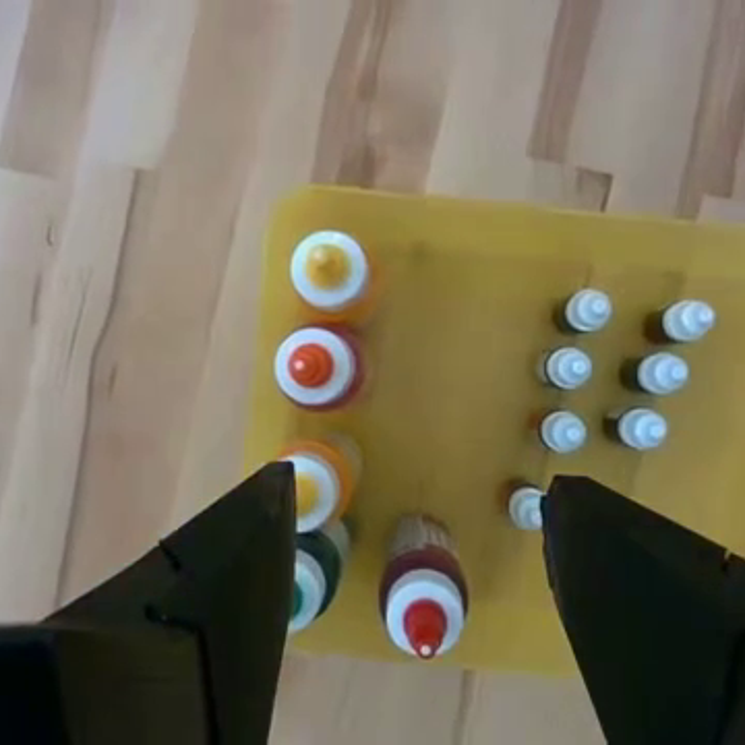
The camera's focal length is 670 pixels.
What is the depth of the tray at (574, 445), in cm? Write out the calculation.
Real span ≈ 22.5 cm
Endpoints: (553, 676), (596, 216)
Span in the image = √((596 - 553)² + (676 - 216)²) = 462 px
Distance from the camera = focal length · real span / span in the image = 670 · 22.5 / 462 = 32.6 cm
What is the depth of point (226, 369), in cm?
33.7
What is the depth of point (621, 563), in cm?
8.0
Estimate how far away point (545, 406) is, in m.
0.326
